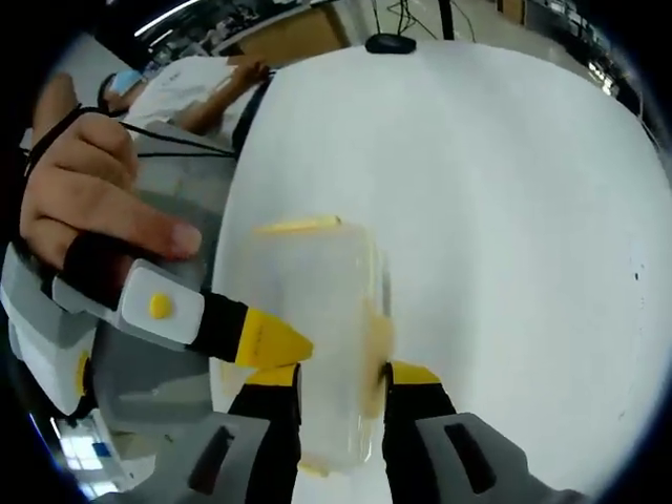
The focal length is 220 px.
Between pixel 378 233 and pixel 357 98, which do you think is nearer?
pixel 378 233

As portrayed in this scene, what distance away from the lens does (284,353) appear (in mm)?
97

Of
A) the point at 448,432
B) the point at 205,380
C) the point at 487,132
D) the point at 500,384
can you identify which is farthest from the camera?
the point at 205,380

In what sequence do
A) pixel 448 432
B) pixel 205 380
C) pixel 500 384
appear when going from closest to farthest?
pixel 448 432
pixel 500 384
pixel 205 380

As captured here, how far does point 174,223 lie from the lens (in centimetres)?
7.1

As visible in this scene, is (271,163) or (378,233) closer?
(378,233)

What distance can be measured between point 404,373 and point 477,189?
0.589ft

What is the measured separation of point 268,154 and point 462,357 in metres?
0.327

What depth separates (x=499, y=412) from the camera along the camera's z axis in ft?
0.410

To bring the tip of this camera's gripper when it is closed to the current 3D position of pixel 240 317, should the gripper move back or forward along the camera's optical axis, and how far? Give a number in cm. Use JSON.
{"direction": "back", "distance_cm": 4.4}

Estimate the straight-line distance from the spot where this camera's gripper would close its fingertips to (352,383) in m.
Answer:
0.070

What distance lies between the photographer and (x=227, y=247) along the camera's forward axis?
0.258 metres

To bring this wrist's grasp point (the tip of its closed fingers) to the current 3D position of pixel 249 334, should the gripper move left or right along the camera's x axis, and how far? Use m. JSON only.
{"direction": "left", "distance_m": 0.049}

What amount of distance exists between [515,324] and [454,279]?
0.074 m

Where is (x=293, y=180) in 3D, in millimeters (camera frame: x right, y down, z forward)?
(-54, -93, 247)

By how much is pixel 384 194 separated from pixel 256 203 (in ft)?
0.509

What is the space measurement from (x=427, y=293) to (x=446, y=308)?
2.1cm

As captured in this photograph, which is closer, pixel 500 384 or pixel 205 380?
pixel 500 384

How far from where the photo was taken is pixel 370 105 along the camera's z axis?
0.242 meters

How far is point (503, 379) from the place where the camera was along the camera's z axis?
13.3 centimetres

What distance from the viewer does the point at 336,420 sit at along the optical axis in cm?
16.8

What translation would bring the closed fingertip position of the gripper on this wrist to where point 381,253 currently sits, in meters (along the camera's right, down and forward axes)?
(0.026, -0.060, 0.067)

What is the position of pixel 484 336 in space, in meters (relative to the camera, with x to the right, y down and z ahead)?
(0.122, 0.066, 0.150)

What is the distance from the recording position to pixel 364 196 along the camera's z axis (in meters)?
0.213

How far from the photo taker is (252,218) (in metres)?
0.253

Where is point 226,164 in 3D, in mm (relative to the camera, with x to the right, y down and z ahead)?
(-183, -153, 303)

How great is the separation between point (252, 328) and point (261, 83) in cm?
79.4
